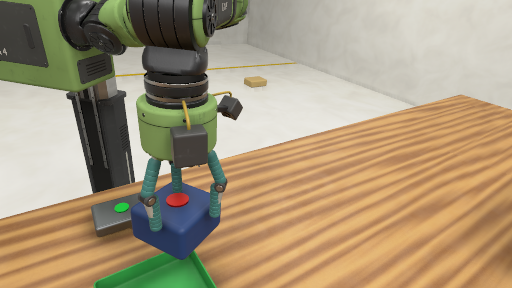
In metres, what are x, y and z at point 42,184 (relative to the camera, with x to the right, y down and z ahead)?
(-1.372, 0.260, 1.815)

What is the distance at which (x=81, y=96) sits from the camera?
909 millimetres

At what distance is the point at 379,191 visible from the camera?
2.564 feet

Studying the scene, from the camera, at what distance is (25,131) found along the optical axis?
2.360 m

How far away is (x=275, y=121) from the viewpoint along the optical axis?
304.2cm

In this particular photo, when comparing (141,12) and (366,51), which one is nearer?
(141,12)

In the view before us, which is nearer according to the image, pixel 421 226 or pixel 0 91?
pixel 421 226

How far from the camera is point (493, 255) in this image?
616 millimetres

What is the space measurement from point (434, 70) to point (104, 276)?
4277 mm

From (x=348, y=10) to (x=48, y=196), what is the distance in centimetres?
461.0

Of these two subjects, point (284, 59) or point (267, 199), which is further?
point (284, 59)

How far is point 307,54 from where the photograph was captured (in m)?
5.403

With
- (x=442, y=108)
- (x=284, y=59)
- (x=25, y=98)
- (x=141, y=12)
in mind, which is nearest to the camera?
(x=141, y=12)

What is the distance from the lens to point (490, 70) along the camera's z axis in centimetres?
321.2

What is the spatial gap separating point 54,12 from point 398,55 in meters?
4.318

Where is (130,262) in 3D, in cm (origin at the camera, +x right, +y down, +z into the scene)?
(-22.8, 21.6, 51.4)

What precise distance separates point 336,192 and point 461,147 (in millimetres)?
670

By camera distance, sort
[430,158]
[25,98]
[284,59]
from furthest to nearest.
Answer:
[284,59], [25,98], [430,158]

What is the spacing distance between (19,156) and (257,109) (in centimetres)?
218.8

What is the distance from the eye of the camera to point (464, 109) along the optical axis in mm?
1506

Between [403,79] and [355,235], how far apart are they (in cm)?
404.5

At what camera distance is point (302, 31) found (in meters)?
5.385

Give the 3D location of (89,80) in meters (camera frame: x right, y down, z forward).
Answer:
(-0.420, -0.160, 0.713)
